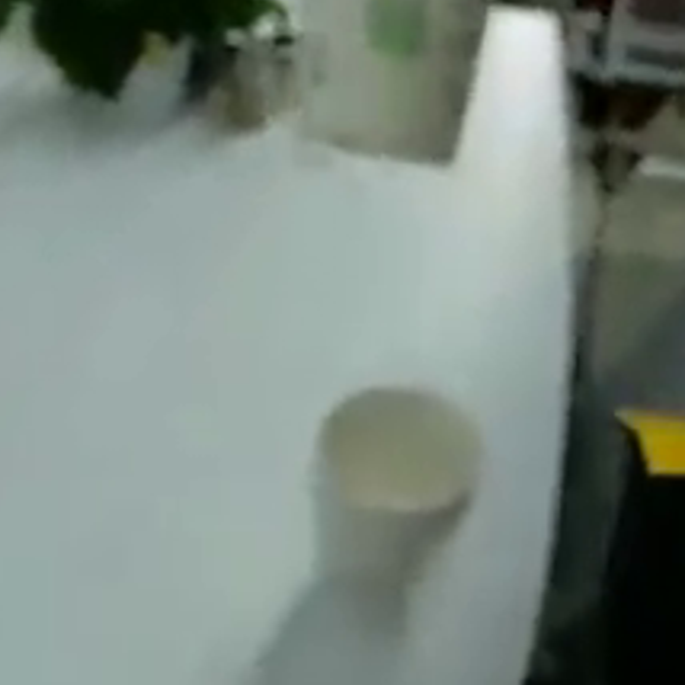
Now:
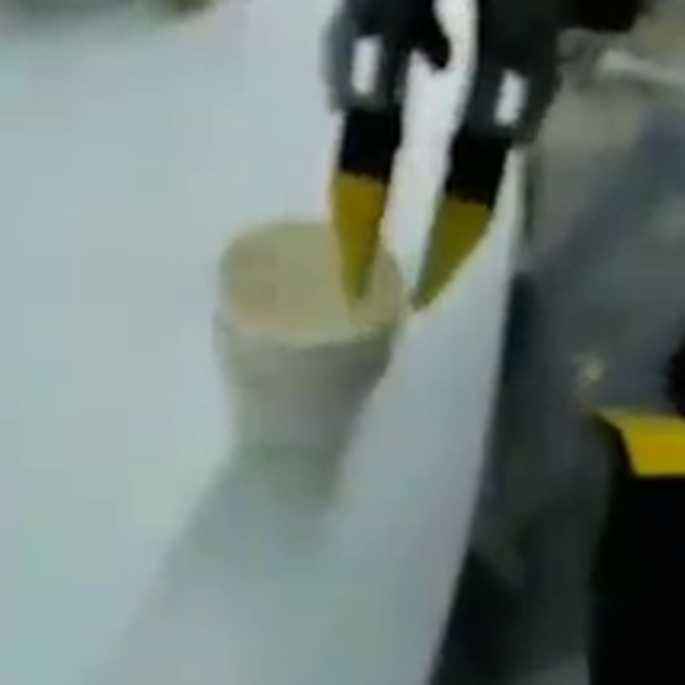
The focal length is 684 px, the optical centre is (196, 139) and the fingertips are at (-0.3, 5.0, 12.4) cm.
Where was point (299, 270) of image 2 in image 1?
[388, 425]
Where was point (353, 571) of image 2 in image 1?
out of view
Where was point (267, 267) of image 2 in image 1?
[358, 423]
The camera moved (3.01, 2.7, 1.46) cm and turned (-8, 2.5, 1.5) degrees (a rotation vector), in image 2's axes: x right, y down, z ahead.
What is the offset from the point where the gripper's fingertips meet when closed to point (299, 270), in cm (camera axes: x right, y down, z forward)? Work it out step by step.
Match in image 1: (388, 425)
Lens distortion: too large to triangulate
Depth ≈ 27.5 cm
Right of the camera = (x - centre x) * depth / focal length = (299 - 196) * 27.5 / 684 = 4.1 cm
Down from the camera = (y - centre y) * depth / focal length = (270 - 139) * 27.5 / 684 = 5.3 cm
Offset = (right, down, depth) - fingertips = (4.1, 5.3, 27.5) - (-0.3, 5.0, 12.4) = (4.4, 0.3, 15.1) cm
Is that point where the fingertips would close? no
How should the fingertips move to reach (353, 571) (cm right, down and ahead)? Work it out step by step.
Match in image 1: out of view, so can't triangulate
Depth ≈ 25.0 cm
Right of the camera ≈ 6.9 cm
Down from the camera ≈ 18.9 cm
Offset = (right, down, depth) - fingertips = (6.9, 18.9, 25.0) - (-0.3, 5.0, 12.4) = (7.2, 13.9, 12.6) cm
Is that point where the fingertips would close? no
